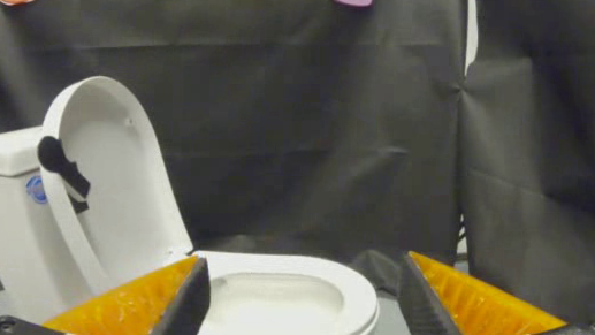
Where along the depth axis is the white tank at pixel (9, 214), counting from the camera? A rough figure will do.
15 inches.

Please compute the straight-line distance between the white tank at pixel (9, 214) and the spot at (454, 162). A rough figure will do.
45 inches.

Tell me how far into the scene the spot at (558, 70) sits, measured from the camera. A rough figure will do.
25 inches.

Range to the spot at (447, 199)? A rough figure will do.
45 inches.

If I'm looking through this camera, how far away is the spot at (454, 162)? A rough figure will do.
43 inches.

